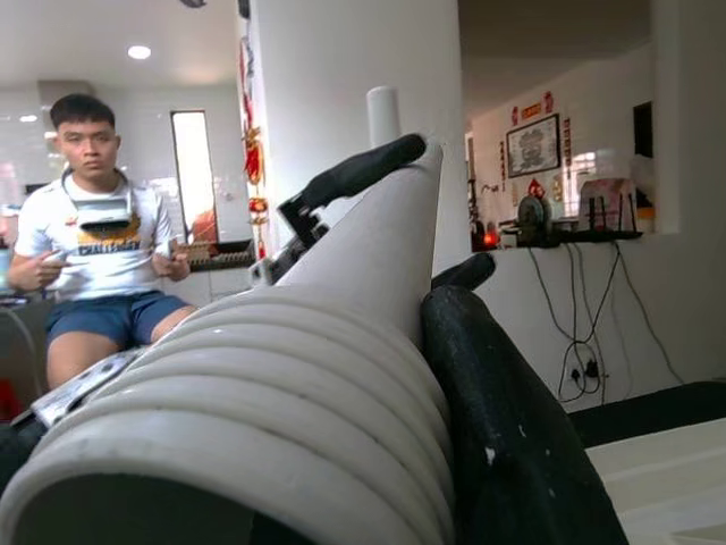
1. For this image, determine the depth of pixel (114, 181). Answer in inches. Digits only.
51.1
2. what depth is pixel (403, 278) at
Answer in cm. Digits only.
9.2
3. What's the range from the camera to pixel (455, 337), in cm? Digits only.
7.2
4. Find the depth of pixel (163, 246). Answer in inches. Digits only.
54.8
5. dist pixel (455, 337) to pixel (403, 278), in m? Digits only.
0.023
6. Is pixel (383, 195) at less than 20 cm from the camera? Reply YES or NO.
YES
